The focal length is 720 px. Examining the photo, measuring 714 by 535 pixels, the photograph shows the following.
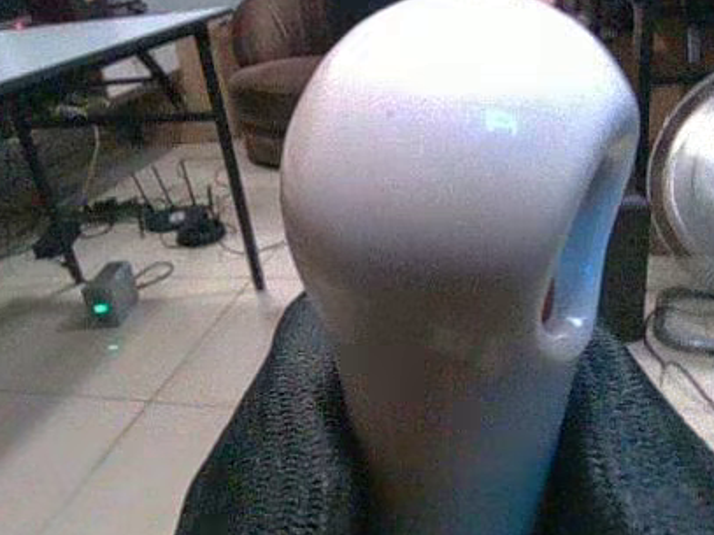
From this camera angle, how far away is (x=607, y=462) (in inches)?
2.54

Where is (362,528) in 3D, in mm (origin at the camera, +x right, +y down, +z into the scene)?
(0, 23, 64)

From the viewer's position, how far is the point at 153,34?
3.846 feet

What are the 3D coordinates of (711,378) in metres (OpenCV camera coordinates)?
(0.573, 0.179, 1.139)

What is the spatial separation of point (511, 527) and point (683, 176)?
123.3 cm

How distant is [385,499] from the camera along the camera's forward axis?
0.217 ft

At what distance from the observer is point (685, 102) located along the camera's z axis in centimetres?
116.3

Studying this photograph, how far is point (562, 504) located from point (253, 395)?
0.108ft

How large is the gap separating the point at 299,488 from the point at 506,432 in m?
0.02

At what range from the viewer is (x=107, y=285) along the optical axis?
1.52 metres

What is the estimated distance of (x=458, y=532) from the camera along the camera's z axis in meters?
0.07

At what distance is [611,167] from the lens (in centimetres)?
6.4

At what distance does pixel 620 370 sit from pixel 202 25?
1347mm

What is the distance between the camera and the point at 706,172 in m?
1.15

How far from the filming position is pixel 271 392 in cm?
6.9

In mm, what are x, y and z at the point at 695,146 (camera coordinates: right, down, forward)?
(558, -199, 1157)
